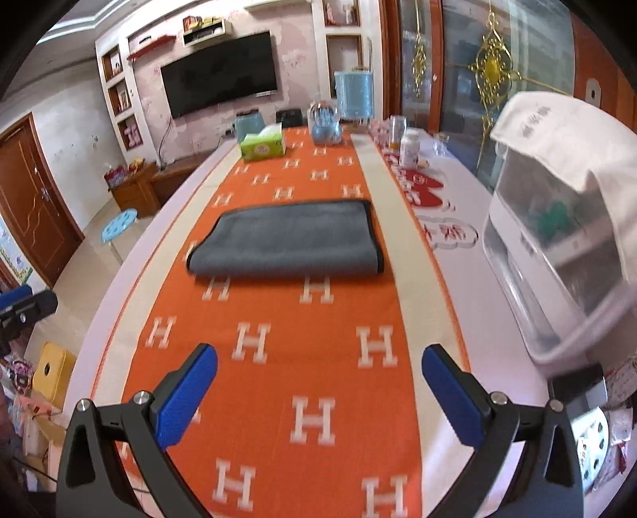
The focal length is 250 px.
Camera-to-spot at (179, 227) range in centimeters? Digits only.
47.0
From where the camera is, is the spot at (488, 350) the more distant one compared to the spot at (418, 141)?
Nope.
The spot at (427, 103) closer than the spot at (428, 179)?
Nope.
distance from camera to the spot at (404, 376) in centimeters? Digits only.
23.7
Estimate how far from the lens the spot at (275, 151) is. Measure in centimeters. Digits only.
66.1
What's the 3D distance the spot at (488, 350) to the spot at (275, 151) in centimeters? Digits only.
71.6
